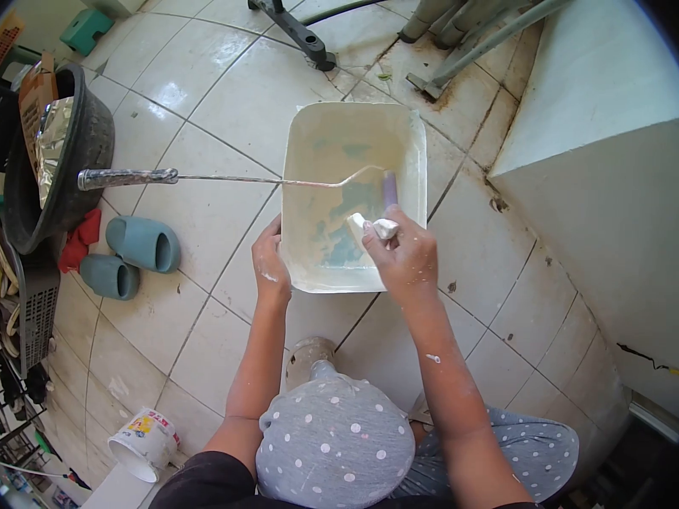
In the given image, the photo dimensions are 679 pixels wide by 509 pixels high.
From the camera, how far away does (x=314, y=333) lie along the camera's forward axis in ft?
1.751

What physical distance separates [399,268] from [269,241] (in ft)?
0.611

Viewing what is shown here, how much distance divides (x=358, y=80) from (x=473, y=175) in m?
0.346

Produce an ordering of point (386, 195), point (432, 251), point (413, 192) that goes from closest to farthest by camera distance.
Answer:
point (432, 251) < point (413, 192) < point (386, 195)

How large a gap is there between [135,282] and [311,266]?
1.506ft

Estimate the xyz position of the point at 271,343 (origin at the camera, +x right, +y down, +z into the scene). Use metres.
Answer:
(-0.096, 0.129, 0.351)

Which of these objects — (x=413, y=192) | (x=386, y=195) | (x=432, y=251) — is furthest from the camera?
(x=386, y=195)

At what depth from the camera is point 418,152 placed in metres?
0.404

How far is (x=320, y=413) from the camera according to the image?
0.178 metres

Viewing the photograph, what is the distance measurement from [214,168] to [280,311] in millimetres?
365

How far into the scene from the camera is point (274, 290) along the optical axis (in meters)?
0.349

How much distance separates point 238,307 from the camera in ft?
1.756

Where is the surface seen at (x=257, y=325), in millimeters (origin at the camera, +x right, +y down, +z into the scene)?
(-116, 102, 349)

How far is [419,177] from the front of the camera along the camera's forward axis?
0.404m

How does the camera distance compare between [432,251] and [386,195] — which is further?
[386,195]

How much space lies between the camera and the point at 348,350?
1.843 ft

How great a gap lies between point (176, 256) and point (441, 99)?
72.2 centimetres

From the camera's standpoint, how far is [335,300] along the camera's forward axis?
523 mm

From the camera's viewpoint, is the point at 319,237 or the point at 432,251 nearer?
the point at 432,251

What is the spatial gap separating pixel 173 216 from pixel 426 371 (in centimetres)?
59.5

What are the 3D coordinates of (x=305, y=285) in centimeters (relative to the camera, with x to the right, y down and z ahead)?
(-5.3, 4.9, 40.8)

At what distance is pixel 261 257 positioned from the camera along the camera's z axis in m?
0.353
